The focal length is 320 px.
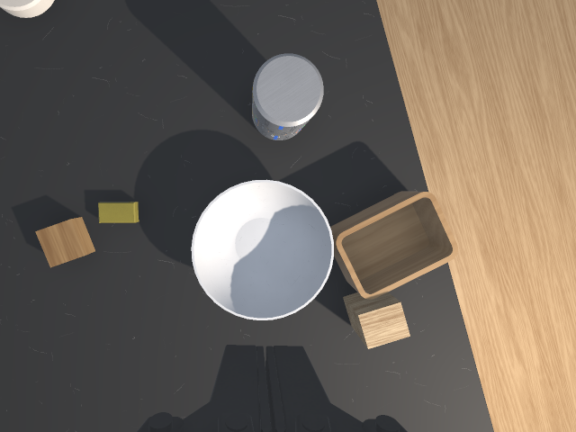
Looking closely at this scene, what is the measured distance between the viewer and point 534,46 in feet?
4.529

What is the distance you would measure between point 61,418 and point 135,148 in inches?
16.21

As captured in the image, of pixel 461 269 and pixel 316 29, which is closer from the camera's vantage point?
pixel 316 29

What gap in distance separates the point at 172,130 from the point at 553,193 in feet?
5.263

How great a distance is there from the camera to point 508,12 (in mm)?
1355

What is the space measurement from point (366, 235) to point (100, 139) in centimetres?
39.2

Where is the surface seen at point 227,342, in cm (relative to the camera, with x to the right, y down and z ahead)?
(-9.1, 18.4, 46.1)

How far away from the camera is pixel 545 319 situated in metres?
1.499

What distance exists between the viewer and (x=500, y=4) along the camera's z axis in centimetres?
134.9

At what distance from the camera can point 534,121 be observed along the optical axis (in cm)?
140.9

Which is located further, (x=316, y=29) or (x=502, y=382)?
(x=502, y=382)

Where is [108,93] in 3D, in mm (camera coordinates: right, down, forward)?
(-243, -166, 410)

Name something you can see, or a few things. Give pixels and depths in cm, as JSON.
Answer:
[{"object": "bowl", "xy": [262, 249], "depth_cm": 45.1}, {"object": "block", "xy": [376, 319], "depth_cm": 41.4}, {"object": "can", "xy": [285, 95], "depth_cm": 33.2}, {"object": "bin", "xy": [392, 242], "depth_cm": 47.4}]

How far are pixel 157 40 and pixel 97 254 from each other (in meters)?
0.303

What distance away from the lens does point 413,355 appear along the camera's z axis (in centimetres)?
49.7

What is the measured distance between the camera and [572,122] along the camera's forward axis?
1.430m

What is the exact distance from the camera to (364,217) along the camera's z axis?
1.405ft
